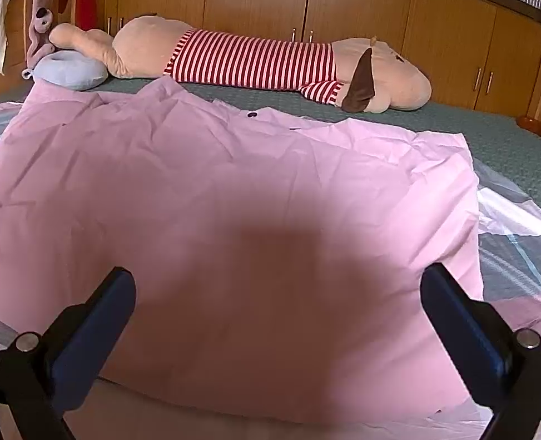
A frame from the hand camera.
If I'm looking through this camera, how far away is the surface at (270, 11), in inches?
Maybe 41.4 in.

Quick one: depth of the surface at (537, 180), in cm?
Close to 68.0 cm.

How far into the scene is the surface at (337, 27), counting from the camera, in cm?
The camera is 106.2 cm from the surface at (337, 27).

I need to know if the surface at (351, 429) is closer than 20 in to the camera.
yes

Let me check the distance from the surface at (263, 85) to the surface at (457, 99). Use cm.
Just about 79.3 cm.

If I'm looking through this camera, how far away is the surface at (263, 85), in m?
0.974 m, roughly.

